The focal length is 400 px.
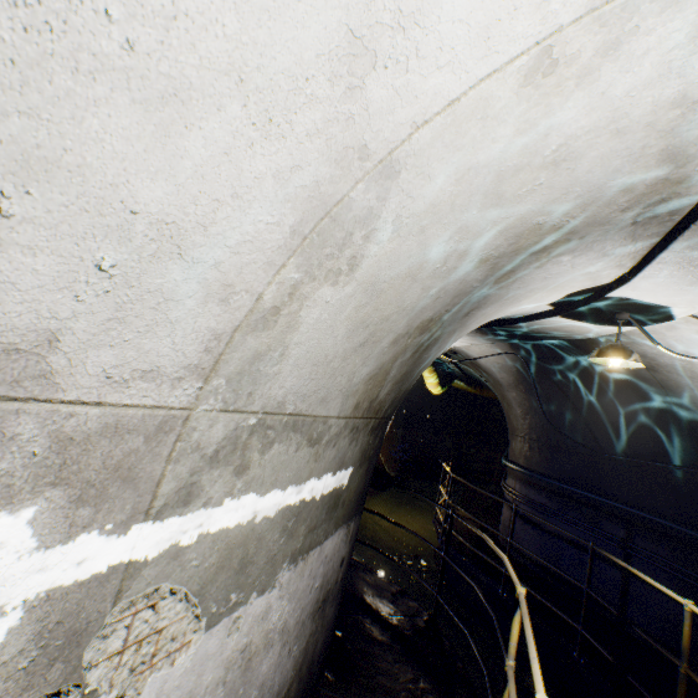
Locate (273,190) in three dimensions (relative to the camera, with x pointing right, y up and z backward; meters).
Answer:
(-0.20, 0.43, -1.07)

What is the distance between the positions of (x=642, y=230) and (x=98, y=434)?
310 centimetres

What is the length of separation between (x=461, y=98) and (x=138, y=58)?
0.90m

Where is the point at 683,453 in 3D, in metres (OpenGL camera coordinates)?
(4.40, -1.37, -5.16)

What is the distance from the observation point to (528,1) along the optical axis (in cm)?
98

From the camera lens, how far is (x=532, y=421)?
7.72 meters

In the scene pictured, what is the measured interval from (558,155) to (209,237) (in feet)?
4.86

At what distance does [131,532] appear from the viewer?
1.30 metres

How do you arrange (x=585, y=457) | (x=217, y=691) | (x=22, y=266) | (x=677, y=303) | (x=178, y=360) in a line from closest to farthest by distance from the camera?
(x=22, y=266) → (x=178, y=360) → (x=217, y=691) → (x=677, y=303) → (x=585, y=457)

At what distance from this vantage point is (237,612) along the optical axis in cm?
199

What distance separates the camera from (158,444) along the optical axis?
1277 mm

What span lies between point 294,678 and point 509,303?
11.0 feet

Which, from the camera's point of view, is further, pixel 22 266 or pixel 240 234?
pixel 240 234

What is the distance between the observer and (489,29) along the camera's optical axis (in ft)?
3.31

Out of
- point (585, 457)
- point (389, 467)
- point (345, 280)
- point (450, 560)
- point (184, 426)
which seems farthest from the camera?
point (389, 467)

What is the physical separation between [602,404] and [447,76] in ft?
21.2

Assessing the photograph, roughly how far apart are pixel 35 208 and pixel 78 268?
0.15 meters

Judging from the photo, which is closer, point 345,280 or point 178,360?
point 178,360

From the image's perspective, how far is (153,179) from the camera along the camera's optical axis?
844 millimetres

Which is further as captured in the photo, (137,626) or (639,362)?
(639,362)

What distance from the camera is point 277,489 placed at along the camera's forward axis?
2052 mm

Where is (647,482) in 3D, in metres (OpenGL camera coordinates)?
(4.28, -1.90, -5.66)

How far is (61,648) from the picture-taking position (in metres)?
1.18
